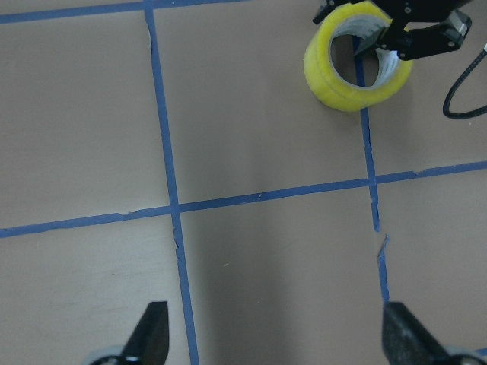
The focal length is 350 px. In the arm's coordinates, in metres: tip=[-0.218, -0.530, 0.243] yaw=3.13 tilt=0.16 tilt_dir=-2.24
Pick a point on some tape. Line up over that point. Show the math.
Tape: pixel (359, 19)
Going straight down, the gripper lands at: (236, 235)
Offset right in the image ~ 0.138 m
Offset up in the image ~ 0.242 m
Image right, in the arm's axes = (cos(yaw), sin(yaw)) = (cos(3.13), sin(3.13)) = (-1.000, 0.012)
Image up, in the arm's axes = (-sin(yaw), cos(yaw)) = (-0.012, -1.000)
Move = offset right * image right + offset up * image up = 0.138 * (-1.000, 0.012) + 0.242 * (-0.012, -1.000) = (-0.141, -0.240) m
Goal = tip + move = (-0.218, -0.530) + (-0.141, -0.240) = (-0.359, -0.770) m
Distance to move = sqrt((-0.141)**2 + (-0.240)**2) = 0.278 m
Lined up to begin with (within 0.02 m)? 0.278 >= 0.02, so no
